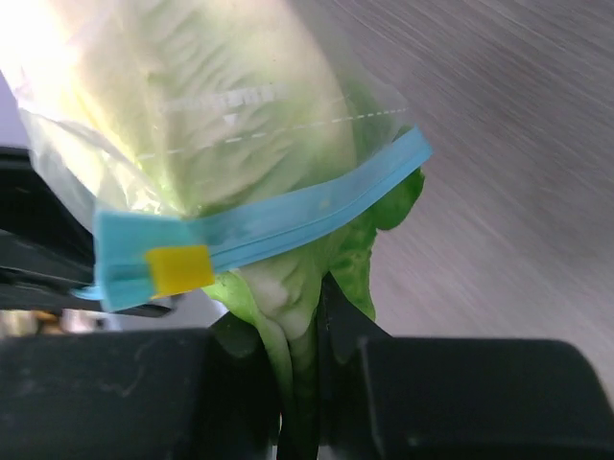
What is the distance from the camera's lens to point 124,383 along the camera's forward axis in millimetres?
32

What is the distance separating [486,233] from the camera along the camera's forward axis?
327 mm

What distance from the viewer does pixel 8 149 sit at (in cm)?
18.3

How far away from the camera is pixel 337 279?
119 millimetres

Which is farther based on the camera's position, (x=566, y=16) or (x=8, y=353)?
(x=566, y=16)

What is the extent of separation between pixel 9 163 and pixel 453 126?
0.325m

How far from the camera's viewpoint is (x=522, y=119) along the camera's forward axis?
30.3 cm

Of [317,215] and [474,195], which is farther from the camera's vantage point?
[474,195]

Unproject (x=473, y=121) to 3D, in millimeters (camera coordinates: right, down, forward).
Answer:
(145, -95, 328)

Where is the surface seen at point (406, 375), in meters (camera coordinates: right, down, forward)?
(0.009, 0.013, 0.033)

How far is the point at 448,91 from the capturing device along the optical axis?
341mm

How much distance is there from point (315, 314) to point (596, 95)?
0.297 meters

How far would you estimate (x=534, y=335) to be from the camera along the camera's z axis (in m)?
0.307

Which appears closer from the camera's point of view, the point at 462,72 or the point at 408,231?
the point at 462,72

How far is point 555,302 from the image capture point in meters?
0.296

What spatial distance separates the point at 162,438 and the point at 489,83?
0.361 meters

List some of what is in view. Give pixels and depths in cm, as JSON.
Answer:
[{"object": "zip-top bag", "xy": [240, 115], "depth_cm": 9.3}, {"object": "cabbage", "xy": [293, 316], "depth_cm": 9.3}]

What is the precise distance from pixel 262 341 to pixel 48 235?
151 mm
